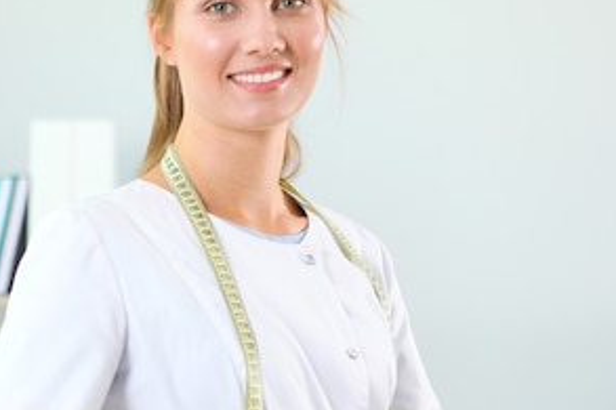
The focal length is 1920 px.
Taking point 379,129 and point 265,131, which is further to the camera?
point 379,129

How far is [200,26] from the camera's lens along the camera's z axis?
2.09 m

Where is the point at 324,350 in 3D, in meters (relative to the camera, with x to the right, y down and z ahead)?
(0.02, 0.15, 2.04)

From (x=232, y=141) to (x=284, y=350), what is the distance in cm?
26

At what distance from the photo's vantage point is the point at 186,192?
209 centimetres

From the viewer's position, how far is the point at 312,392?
79.4 inches

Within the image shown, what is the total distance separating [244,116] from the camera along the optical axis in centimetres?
207

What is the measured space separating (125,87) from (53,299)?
8.19 ft

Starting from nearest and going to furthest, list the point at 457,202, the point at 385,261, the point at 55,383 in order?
the point at 55,383, the point at 385,261, the point at 457,202

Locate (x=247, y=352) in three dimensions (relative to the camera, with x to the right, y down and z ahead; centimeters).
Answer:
(-6, 15, 197)

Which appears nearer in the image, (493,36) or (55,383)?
(55,383)

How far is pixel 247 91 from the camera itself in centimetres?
206

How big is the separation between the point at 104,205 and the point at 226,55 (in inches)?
8.2

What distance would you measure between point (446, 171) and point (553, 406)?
1.93ft

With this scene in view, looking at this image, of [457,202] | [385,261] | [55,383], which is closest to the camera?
[55,383]

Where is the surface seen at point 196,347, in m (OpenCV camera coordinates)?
(-0.11, 0.15, 1.96)

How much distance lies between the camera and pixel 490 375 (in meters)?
4.35

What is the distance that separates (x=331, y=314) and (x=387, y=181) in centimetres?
230

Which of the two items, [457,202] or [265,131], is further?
[457,202]

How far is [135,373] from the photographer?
6.43ft

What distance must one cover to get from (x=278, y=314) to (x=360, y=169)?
236 cm

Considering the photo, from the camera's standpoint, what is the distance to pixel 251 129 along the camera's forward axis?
6.87 ft

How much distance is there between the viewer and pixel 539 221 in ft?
14.3
